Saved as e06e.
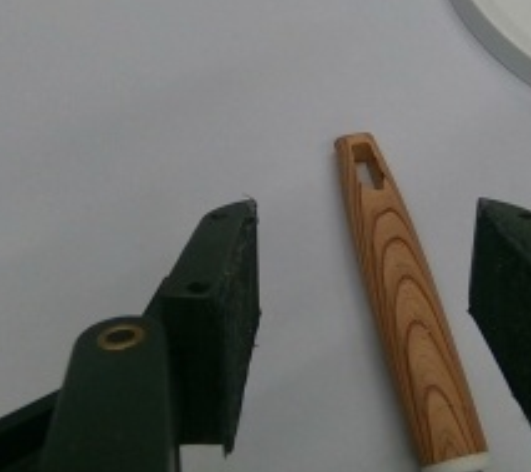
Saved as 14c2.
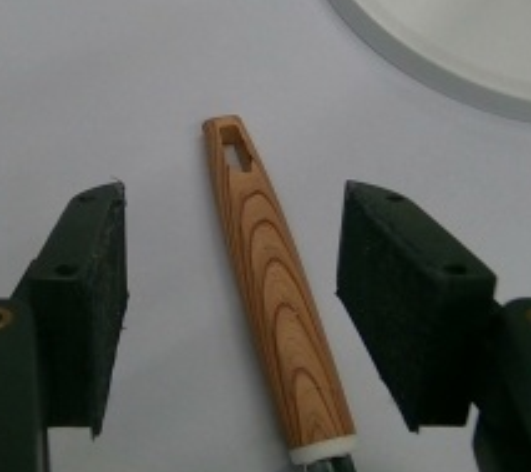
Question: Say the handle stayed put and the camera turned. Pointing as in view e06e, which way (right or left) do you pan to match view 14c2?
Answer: right

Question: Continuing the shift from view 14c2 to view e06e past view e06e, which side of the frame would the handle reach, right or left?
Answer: right

